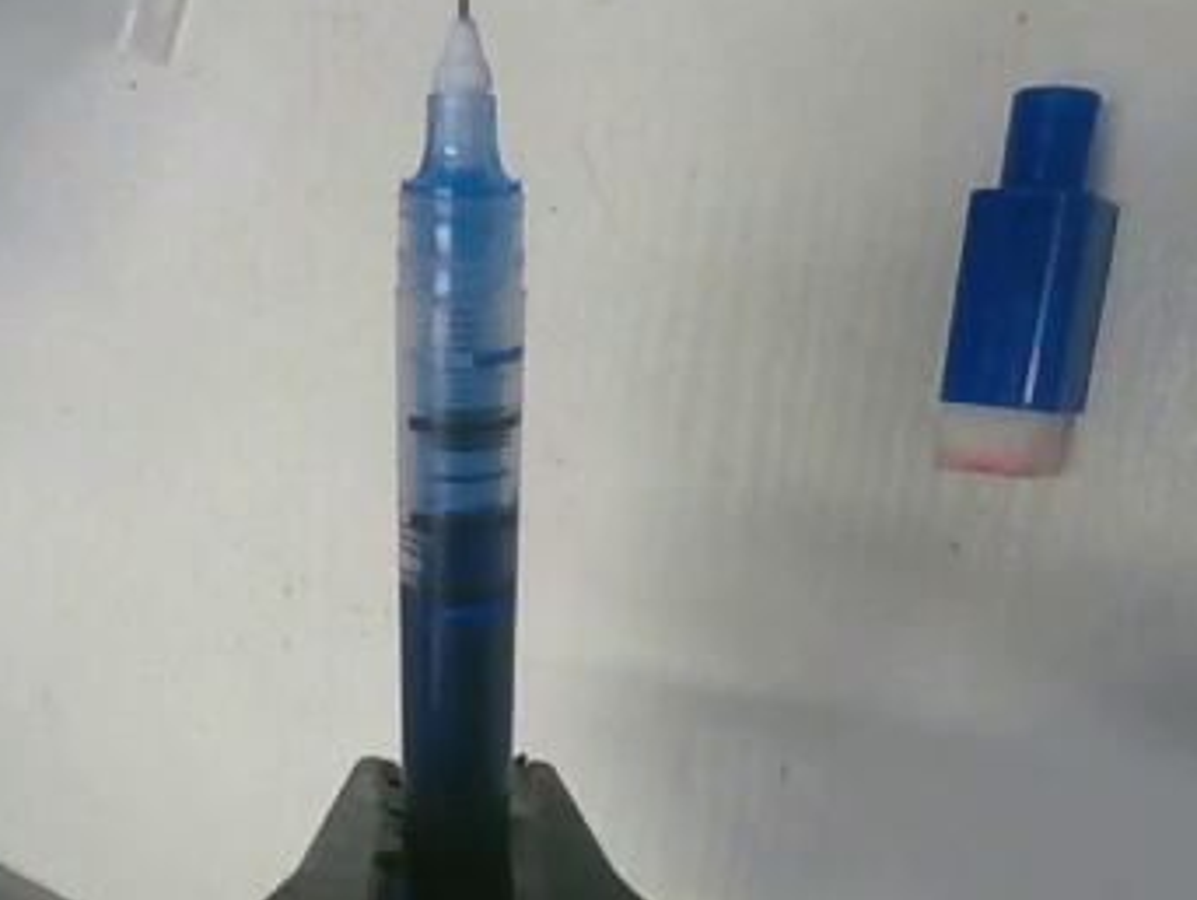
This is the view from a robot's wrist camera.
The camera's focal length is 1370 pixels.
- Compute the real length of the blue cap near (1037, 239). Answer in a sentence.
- I'd say 33 mm.
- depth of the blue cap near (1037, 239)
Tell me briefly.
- Roughly 141 mm from the viewpoint.
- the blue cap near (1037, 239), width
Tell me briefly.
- The blue cap near (1037, 239): about 14 mm.
